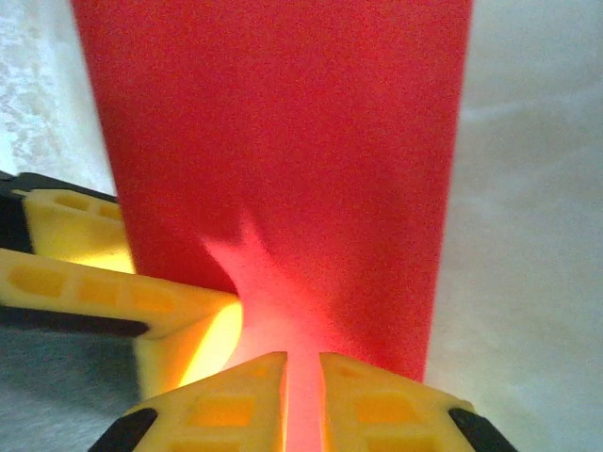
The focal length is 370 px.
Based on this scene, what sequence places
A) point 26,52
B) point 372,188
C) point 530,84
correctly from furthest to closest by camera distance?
point 26,52 > point 372,188 > point 530,84

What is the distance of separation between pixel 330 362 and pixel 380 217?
34 millimetres

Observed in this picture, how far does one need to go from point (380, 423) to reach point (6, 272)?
0.257ft

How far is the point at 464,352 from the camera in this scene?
71 mm

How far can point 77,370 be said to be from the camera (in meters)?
0.072

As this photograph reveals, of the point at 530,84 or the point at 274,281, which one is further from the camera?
the point at 274,281

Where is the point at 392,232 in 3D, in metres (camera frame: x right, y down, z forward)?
(0.018, 0.000, 0.074)

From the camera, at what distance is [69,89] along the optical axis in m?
0.187

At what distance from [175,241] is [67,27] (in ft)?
0.418

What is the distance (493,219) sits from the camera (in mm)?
60

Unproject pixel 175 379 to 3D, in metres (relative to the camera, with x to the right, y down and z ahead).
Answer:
(-0.029, 0.034, 0.085)

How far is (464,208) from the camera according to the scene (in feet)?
0.207

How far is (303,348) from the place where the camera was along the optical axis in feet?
0.331

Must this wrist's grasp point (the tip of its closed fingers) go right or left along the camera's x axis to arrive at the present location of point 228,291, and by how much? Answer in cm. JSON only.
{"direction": "left", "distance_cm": 2.2}

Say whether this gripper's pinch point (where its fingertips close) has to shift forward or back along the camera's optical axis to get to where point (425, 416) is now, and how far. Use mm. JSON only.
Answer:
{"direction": "back", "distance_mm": 32}

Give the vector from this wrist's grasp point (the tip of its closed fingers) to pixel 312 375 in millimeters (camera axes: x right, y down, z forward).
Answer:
(2, 5, 10)

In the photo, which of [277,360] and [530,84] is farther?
[277,360]

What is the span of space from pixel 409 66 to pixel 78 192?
0.116m

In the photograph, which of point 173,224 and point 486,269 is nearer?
point 486,269

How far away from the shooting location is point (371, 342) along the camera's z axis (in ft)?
0.280

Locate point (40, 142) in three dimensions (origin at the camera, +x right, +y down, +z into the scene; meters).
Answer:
(-0.183, -0.061, 0.257)

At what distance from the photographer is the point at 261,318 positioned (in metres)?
0.105

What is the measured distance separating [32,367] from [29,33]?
21.8 centimetres

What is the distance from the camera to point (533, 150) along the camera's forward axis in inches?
2.10

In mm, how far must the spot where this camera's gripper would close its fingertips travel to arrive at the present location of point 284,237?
34

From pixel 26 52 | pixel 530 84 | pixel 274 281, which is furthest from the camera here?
pixel 26 52
